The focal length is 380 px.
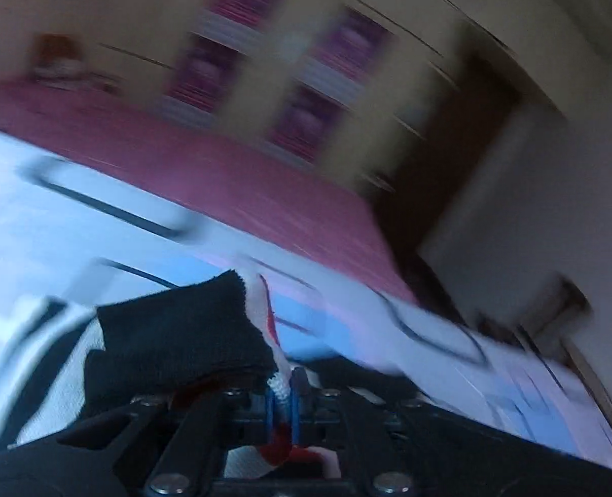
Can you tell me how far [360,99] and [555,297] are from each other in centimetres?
188.6

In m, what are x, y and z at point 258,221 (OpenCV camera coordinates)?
(-0.149, -0.085, 1.180)

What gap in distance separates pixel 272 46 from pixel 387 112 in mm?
897

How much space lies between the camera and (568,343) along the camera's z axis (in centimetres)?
184.4

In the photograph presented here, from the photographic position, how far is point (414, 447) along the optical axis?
70 mm

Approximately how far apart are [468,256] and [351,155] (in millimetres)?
1443

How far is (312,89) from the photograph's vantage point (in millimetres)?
2328

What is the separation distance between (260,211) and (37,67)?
4.147ft

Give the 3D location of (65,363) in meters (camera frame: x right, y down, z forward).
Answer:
(-0.173, 0.080, 0.223)

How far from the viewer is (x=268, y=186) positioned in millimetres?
1519

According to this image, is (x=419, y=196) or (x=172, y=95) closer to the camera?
(x=172, y=95)

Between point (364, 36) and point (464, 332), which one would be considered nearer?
point (464, 332)

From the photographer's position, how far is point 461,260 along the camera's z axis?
10.571ft

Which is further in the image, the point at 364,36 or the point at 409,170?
the point at 409,170

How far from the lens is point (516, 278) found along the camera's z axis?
8.358 feet

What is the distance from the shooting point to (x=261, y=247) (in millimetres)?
535

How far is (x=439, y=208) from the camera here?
11.248 feet

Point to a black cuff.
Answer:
(181, 331)
